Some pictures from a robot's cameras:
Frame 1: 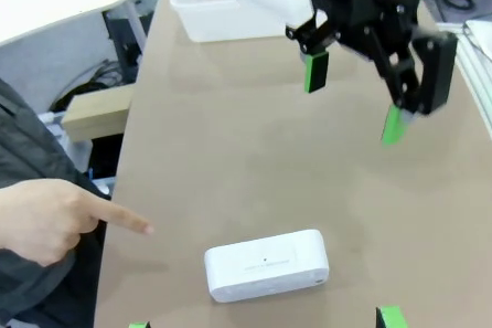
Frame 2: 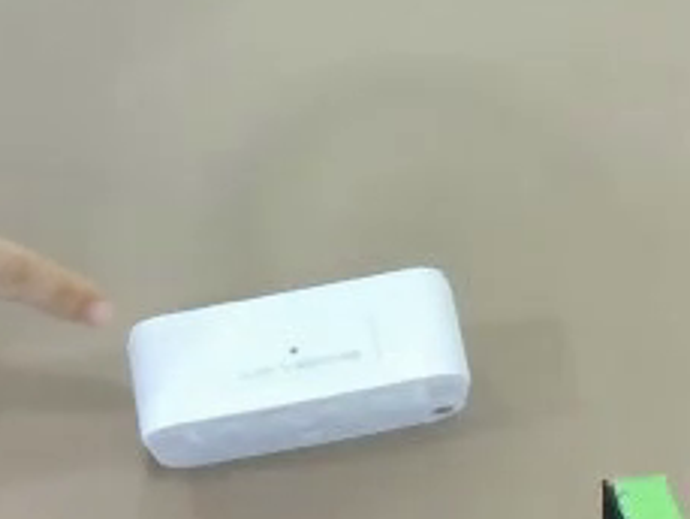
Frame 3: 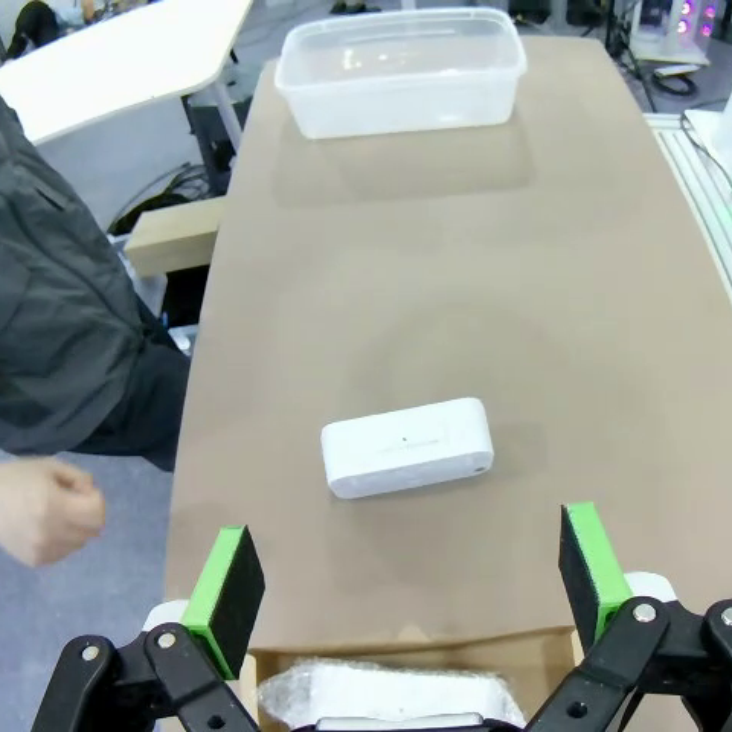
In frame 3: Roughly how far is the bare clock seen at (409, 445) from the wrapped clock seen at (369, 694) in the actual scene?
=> Around 7.4 in, point to point.
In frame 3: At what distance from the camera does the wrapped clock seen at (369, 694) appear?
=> It's roughly 13.0 in from the lens.
